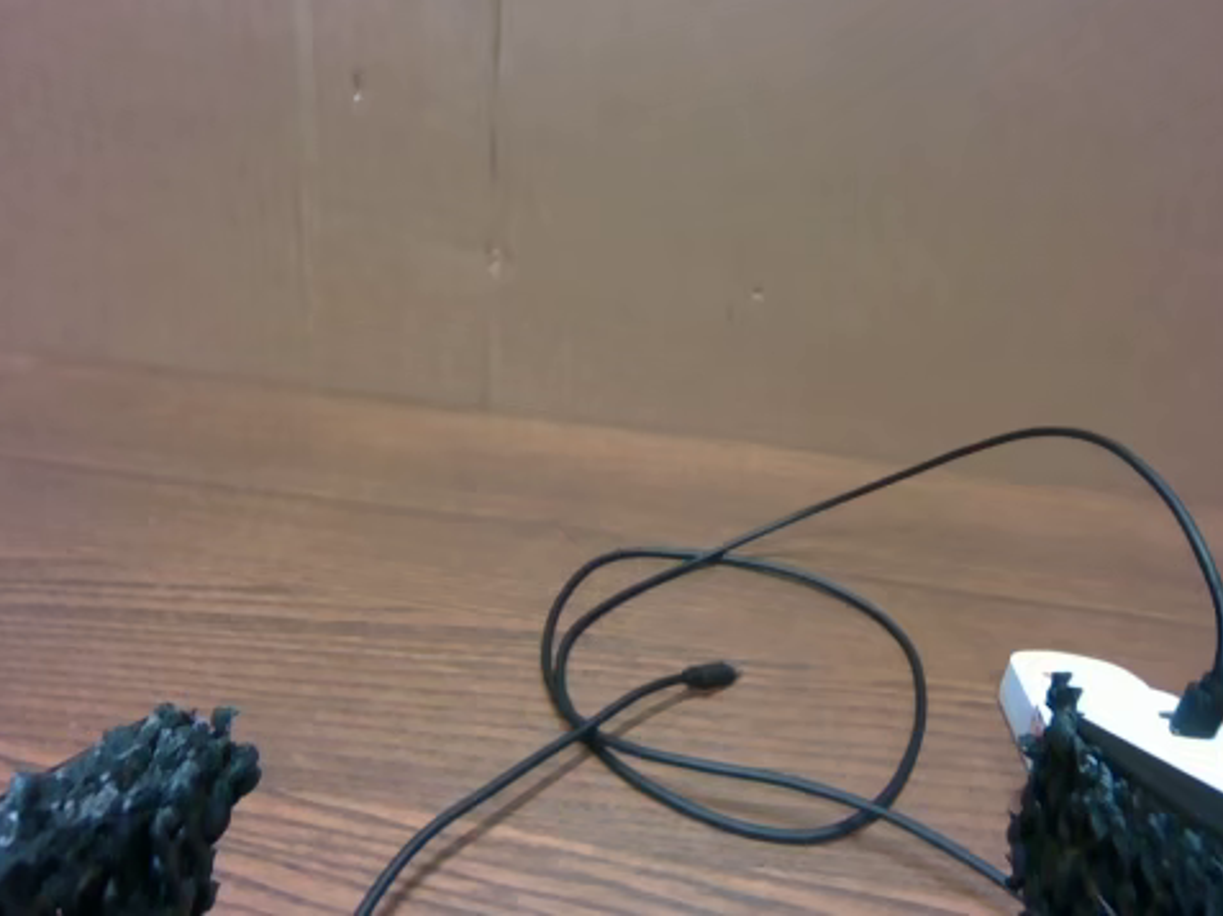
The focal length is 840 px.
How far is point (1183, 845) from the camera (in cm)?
7.0
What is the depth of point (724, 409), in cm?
62.9
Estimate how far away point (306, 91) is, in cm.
57.8
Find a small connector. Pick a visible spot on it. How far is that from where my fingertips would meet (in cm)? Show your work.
Where the fingertips would meet: at (631, 756), depth ≈ 9.5 cm
Small connector: at (1208, 696), depth ≈ 28.3 cm
Forward = object depth - fingertip depth = 28.3 - 9.5 = 18.8 cm
Right of the fingertips ≈ 19.8 cm
Down from the fingertips ≈ 5.0 cm
Straight-line distance = √(forward² + right² + down²) = √(18.8² + 19.8² + 5.0²) = 27.8 cm
